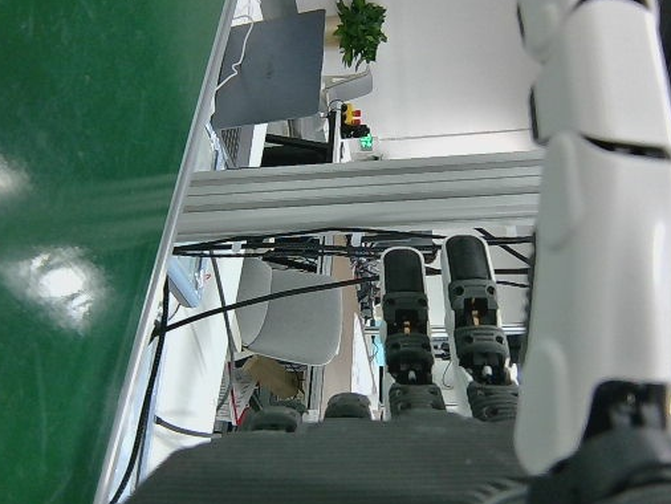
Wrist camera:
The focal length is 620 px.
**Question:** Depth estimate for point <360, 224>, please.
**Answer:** 50.9 cm

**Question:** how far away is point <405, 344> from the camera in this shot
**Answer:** 21.2 cm

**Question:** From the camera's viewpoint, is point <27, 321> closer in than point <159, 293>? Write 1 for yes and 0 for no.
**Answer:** 1

